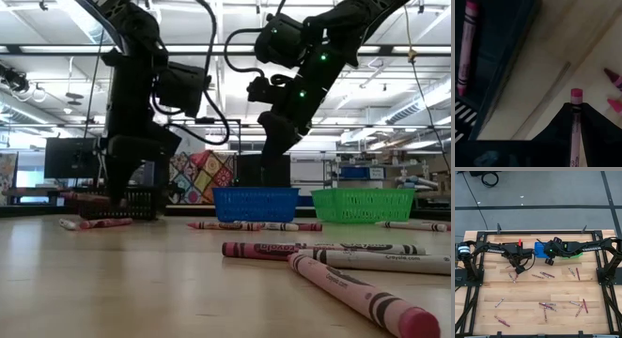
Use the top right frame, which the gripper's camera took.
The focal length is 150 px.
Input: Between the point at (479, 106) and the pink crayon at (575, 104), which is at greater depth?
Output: The point at (479, 106)
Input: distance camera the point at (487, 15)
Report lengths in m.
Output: Approx. 0.131 m
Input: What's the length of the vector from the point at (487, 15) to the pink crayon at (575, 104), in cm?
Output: Approx. 10.2 cm
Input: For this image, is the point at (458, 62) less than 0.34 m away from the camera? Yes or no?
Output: Yes
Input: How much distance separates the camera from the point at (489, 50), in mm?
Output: Approx. 144 mm
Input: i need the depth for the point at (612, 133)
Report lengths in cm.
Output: Approx. 5.8 cm
